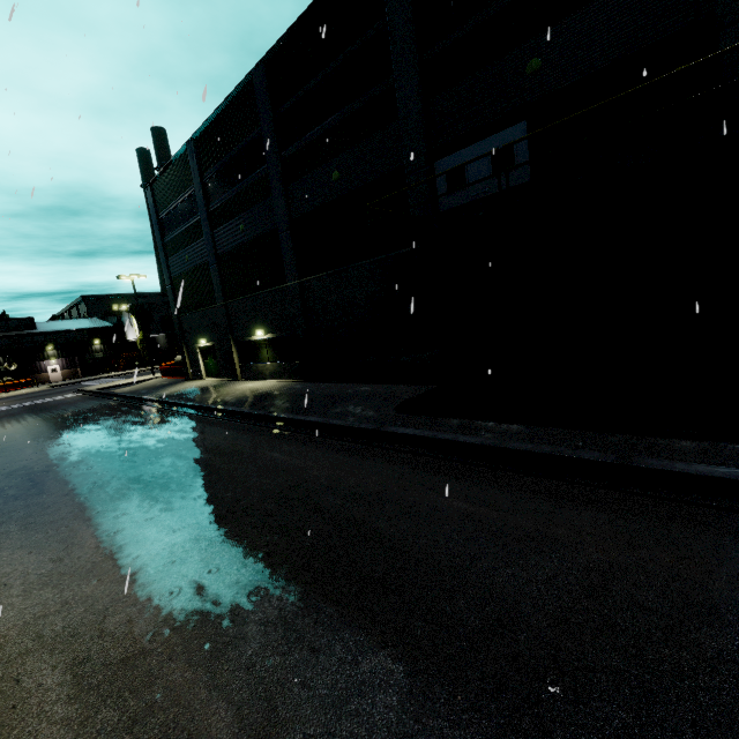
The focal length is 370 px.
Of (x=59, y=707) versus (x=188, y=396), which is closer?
(x=59, y=707)

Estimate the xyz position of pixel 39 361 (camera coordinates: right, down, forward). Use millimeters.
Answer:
(-51245, -1167, 57438)

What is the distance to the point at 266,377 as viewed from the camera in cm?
2238

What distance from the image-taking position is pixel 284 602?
408 centimetres

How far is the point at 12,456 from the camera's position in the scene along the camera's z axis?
12.7 meters

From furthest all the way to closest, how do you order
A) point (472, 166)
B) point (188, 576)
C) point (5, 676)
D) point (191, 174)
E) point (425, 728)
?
point (191, 174), point (472, 166), point (188, 576), point (5, 676), point (425, 728)

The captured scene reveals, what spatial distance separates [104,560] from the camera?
5426 mm

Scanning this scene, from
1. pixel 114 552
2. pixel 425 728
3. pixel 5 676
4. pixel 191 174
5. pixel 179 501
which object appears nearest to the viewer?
pixel 425 728

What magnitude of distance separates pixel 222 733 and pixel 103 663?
1.69 m

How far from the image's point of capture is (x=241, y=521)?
600 cm

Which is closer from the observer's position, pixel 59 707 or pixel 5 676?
pixel 59 707

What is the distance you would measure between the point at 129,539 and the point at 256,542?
230cm

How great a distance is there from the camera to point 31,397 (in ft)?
118

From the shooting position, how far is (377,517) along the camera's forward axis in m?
5.52

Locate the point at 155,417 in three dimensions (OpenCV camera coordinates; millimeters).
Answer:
(-9411, 2105, 16234)

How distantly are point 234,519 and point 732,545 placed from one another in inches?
256

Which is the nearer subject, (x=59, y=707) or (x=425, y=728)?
(x=425, y=728)

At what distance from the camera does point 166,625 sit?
3988 millimetres

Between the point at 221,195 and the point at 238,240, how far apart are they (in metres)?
3.17

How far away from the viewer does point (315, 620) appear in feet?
12.3

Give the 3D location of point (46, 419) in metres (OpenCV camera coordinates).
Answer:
(-17.59, 2.74, 20.14)

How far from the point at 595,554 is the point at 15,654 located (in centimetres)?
632

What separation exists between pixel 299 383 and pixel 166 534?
13.4m
